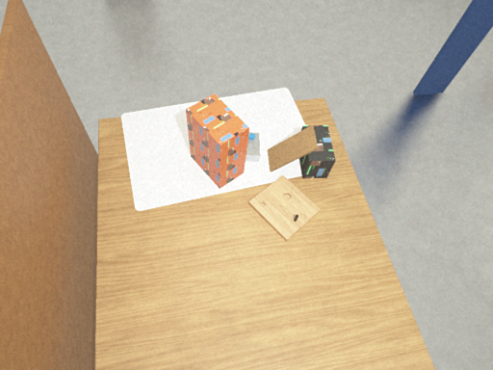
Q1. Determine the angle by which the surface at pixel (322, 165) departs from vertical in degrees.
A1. 2

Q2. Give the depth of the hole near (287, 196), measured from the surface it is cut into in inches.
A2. 0.4

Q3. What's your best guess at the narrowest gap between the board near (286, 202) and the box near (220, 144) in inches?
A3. 3.4

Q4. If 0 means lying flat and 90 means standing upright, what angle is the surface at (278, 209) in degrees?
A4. 1

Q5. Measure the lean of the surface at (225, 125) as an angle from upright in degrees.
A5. 90

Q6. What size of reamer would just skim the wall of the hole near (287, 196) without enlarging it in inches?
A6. 0.9

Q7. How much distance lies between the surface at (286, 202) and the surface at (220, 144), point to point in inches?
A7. 11.2

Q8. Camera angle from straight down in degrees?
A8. 31

